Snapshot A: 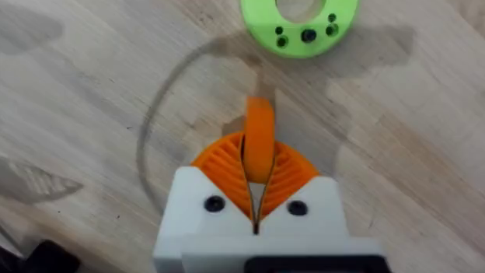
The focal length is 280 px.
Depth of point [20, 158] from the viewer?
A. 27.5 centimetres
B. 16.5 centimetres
A
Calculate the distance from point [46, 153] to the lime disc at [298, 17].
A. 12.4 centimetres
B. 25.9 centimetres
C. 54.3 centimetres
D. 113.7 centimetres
B
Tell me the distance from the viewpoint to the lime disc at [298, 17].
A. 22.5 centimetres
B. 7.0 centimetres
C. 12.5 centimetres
A
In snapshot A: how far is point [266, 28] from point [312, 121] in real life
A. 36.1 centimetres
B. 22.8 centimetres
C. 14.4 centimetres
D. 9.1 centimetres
D
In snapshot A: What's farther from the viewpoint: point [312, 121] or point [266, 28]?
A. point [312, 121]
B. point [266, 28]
A
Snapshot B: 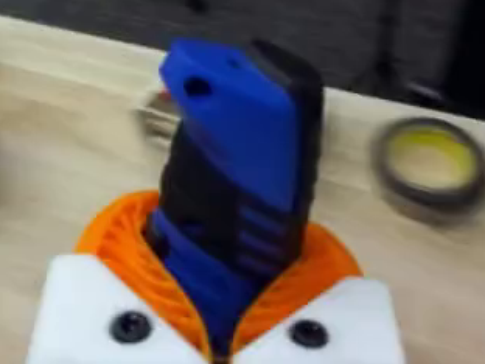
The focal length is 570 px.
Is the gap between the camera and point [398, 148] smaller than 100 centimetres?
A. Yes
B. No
A
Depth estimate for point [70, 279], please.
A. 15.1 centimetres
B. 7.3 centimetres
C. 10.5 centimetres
A
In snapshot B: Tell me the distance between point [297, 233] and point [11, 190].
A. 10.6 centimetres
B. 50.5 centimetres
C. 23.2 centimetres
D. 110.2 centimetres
B
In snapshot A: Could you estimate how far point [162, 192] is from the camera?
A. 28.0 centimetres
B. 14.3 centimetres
A
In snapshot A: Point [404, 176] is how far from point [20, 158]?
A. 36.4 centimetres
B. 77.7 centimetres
A
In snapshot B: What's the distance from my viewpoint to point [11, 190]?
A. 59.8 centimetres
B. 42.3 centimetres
A
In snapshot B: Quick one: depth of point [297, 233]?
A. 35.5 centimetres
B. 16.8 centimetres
B
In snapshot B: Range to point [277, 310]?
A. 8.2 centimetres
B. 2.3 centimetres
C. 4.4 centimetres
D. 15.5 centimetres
D
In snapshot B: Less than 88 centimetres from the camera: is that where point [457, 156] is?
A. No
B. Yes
B
